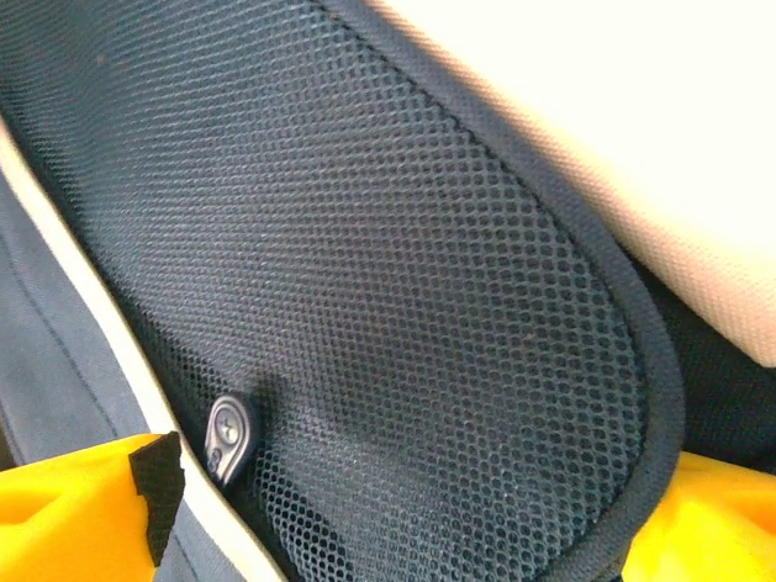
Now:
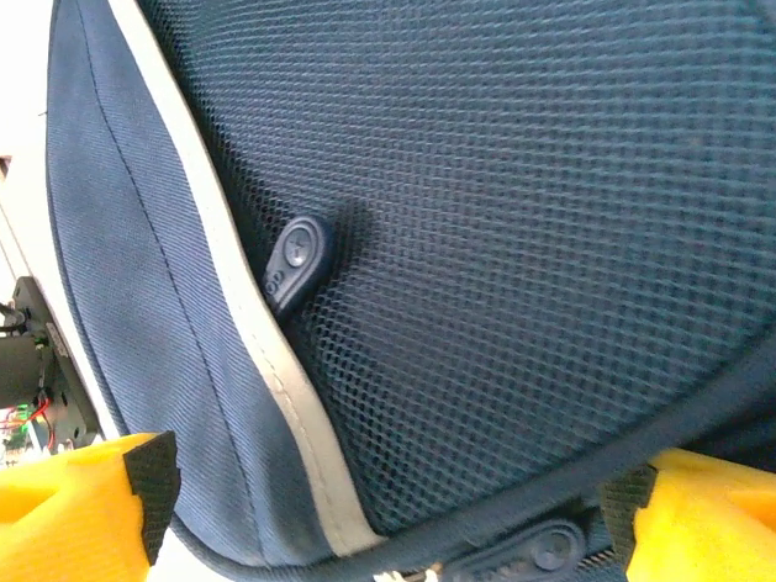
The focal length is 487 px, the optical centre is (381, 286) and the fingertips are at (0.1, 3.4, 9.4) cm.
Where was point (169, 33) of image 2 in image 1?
[65, 196]
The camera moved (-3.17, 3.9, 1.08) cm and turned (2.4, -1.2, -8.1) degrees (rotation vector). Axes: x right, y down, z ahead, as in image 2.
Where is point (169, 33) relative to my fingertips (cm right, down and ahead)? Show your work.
In image 1: (65, 196)
Lens distortion: small
Corrected for the turn = (65, 196) rotated by (-2.4, 1.2, 8.1) degrees = (96, 176)
Parallax in y = 176 - 33 = 143 px
Pixels from centre = 176 - 286 = -110 px
Depth = (focal length * move down - pixels from centre * move ahead) / parallax = (487 * 3.9 - (-110) * 1.08) / 143 = (1899.3 - (-118.8)) / 143 = 2018.1 / 143 = 14.1 cm
Right of the camera = (x - centre x) * depth / focal length = (169 - 381) * 14.1 / 487 = -6.1 cm
Down from the camera = (y - centre y) * depth / focal length = (33 - 286) * 14.1 / 487 = -7.3 cm
From the fingertips = (right, down, depth) - fingertips = (-6.1, -7.3, 14.1) - (0.1, 3.4, 9.4) = (-6.2, -10.7, 4.7) cm
Between the fingers? no
